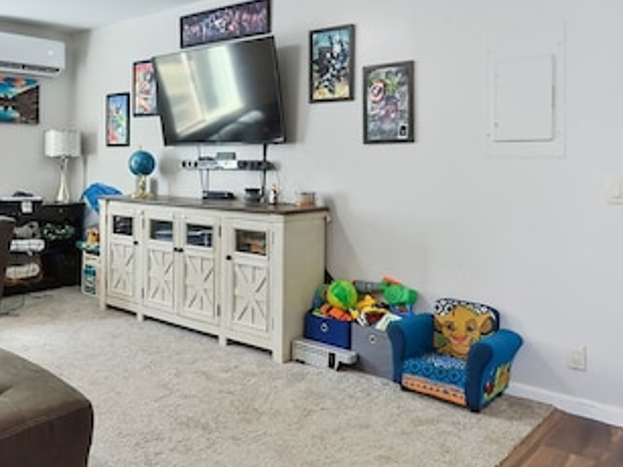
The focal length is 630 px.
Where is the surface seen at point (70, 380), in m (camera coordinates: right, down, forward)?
(-1.29, 0.78, 3.29)

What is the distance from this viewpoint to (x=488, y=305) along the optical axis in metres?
3.54

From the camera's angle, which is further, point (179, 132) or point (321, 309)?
point (179, 132)

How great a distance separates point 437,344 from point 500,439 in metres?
0.69

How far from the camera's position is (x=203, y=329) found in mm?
4178

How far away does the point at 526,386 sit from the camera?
11.4 feet

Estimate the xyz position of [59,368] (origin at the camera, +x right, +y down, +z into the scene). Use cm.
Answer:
(-142, 76, 344)

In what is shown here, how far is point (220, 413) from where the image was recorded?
303 cm

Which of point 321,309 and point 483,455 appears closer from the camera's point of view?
point 483,455

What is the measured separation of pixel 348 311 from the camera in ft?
12.4

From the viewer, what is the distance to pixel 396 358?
11.2ft

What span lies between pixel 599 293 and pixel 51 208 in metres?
4.17

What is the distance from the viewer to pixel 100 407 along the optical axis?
2.97 meters

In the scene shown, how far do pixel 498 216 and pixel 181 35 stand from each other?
2.74m

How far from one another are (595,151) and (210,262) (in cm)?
225

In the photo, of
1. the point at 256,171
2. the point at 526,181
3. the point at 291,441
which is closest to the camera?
the point at 291,441

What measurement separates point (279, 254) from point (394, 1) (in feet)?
5.37

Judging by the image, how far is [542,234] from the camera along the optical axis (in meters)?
3.36

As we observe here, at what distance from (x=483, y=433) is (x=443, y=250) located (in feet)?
3.32

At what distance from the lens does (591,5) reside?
10.2ft

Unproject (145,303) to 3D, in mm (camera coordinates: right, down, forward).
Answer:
(-1215, 503, 4484)

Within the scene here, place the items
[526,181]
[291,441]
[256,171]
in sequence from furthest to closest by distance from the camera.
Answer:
[256,171] → [526,181] → [291,441]

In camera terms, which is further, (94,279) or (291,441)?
(94,279)
